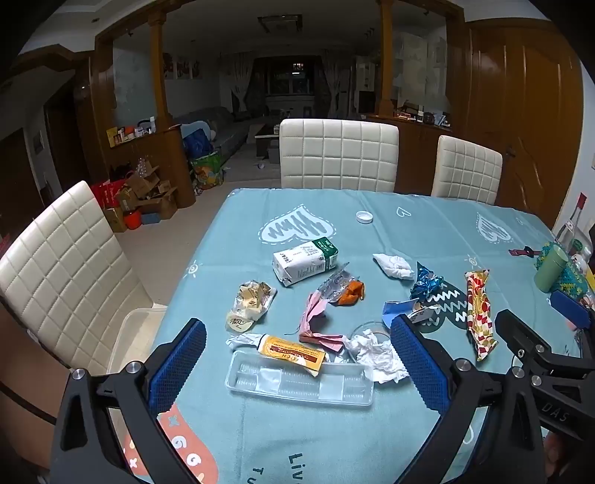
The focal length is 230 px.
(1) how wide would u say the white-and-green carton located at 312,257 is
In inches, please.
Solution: 2.2 inches
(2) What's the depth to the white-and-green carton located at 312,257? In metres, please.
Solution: 0.378 metres
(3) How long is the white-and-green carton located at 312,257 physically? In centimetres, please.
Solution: 11.4 centimetres
